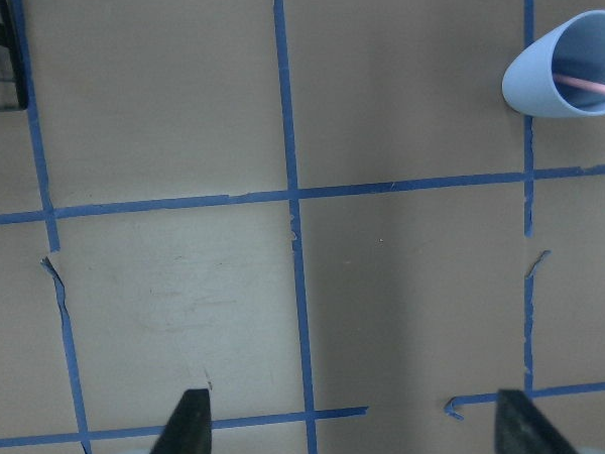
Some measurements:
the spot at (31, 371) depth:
49 cm
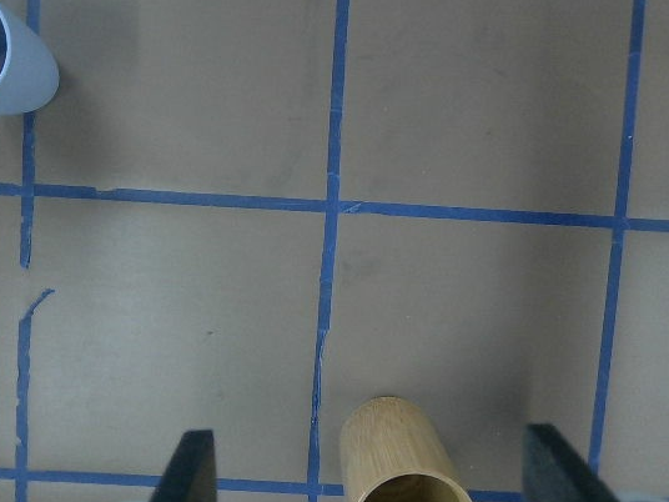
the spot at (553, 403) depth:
49 cm
